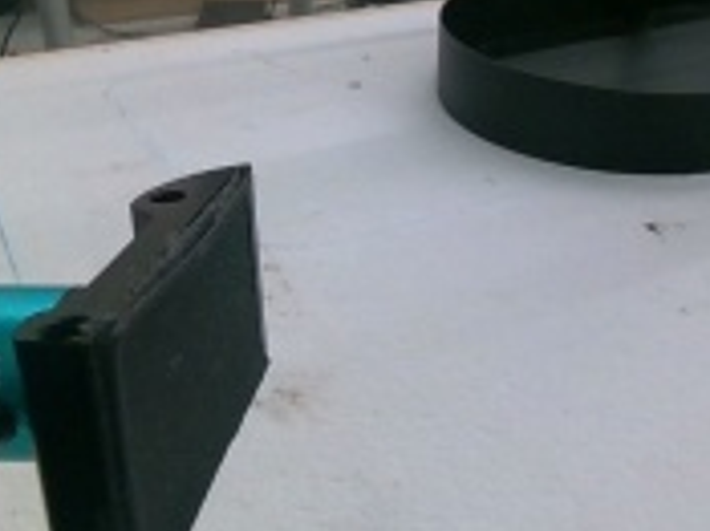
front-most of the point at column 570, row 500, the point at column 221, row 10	The point at column 570, row 500.
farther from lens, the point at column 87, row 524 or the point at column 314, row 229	The point at column 314, row 229.
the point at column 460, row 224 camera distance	26.9 centimeters.
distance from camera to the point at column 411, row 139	32.1 centimeters.
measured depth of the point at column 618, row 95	27.8 centimeters.
